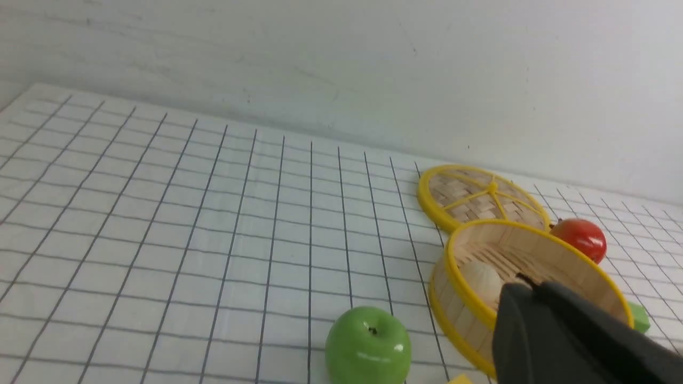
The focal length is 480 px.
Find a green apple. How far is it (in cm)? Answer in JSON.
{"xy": [368, 340], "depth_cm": 41.9}
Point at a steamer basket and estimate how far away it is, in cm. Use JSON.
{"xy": [501, 243], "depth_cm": 64.8}
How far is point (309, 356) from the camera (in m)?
0.473
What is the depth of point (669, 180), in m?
0.945
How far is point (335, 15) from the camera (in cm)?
72.8
